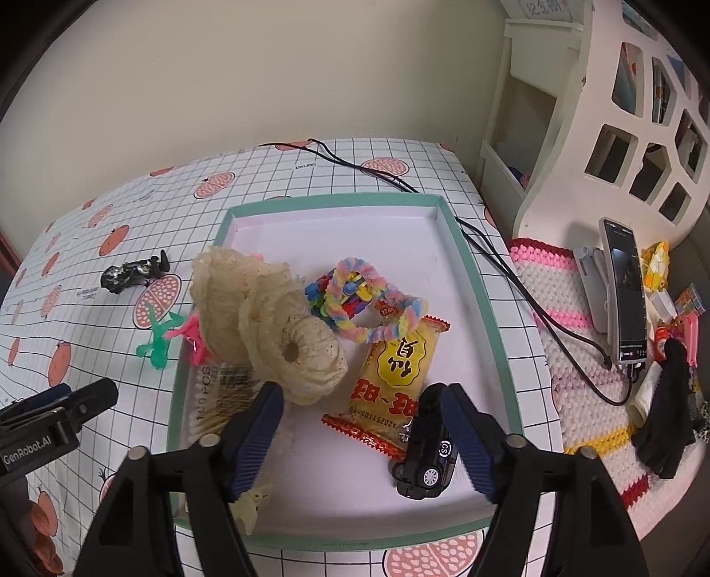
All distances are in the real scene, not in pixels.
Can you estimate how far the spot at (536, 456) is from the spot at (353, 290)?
14.6 centimeters or so.
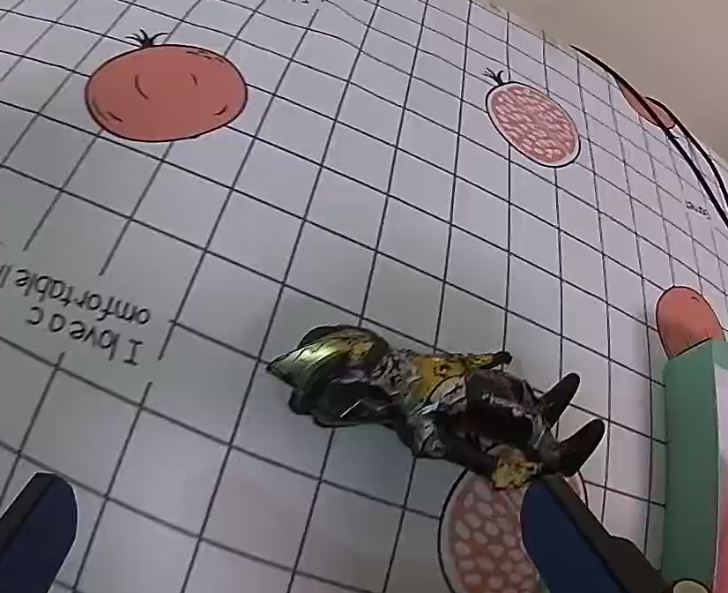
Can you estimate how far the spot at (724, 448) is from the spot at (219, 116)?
28.4 centimeters or so.
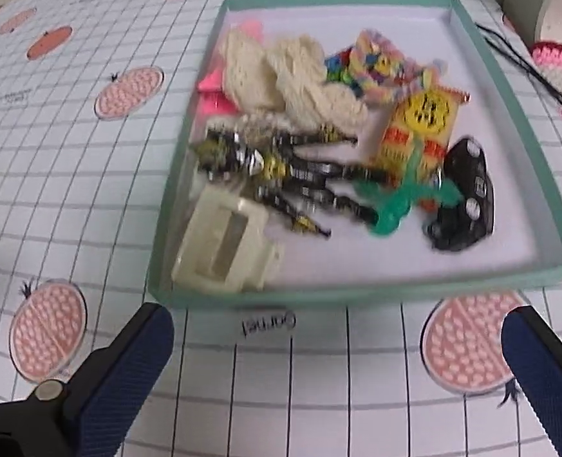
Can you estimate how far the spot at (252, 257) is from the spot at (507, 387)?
14.6 centimeters or so.
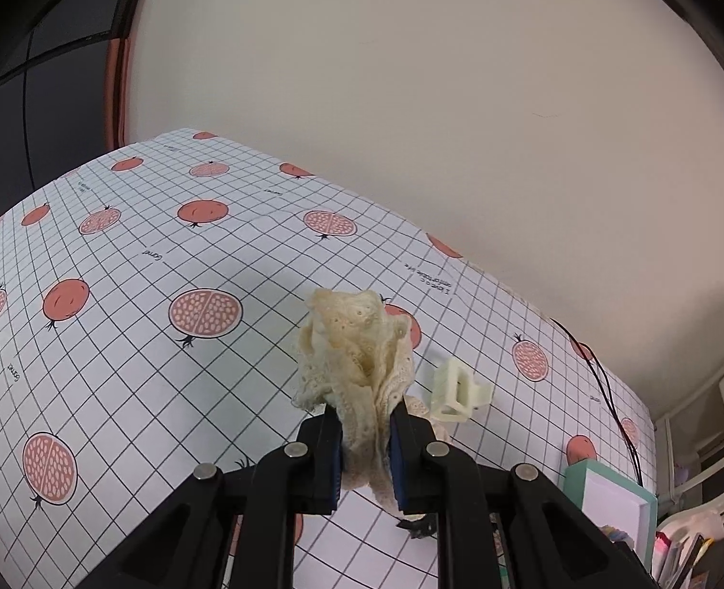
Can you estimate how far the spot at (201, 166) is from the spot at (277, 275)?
31.3 centimeters or so.
